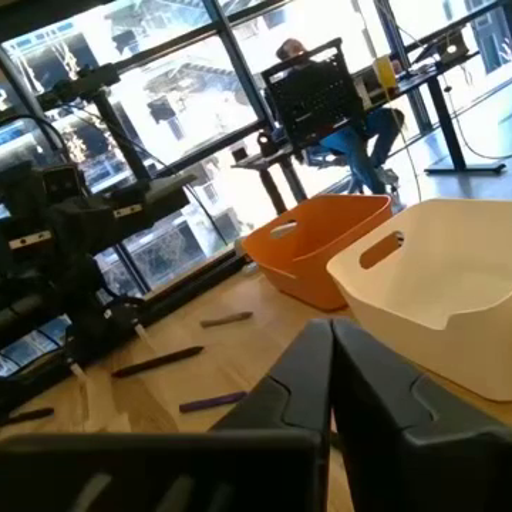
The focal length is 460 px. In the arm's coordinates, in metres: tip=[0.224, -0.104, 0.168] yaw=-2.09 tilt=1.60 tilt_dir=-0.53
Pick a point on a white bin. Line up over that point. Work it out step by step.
White bin: at (460, 279)
Going straight down, the gripper lands: below the picture
Offset right in the picture ≈ 0.095 m
Offset up in the picture ≈ 0.325 m
Picture right, in the arm's axes = (cos(yaw), sin(yaw)) = (cos(-2.09), sin(-2.09)) = (-0.496, -0.868)
Picture up, in the arm's axes = (-sin(yaw), cos(yaw)) = (0.868, -0.496)
Move = offset right · picture right + offset up · picture up = 0.095 · (-0.496, -0.868) + 0.325 · (0.868, -0.496) = (0.235, -0.244) m
Goal = tip + move = (0.224, -0.104) + (0.235, -0.244) = (0.459, -0.348) m
Length of the move = √(0.235² + (-0.244)²) = 0.339 m
Already lined up (within 0.02 m)? 0.339 ≥ 0.02, so no
